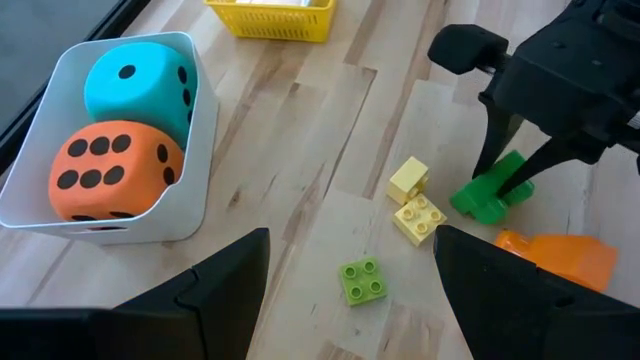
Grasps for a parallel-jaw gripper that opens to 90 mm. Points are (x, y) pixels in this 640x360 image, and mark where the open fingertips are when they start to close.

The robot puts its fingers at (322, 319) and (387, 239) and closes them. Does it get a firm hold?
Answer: Yes

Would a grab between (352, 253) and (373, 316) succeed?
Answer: Yes

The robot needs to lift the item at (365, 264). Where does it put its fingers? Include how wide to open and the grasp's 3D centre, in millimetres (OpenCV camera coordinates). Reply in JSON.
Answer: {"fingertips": [[331, 291], [393, 274]], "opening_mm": 54, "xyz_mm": [34, 84, 271]}

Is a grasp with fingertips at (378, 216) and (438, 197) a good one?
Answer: Yes

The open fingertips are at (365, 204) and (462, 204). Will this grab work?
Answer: No

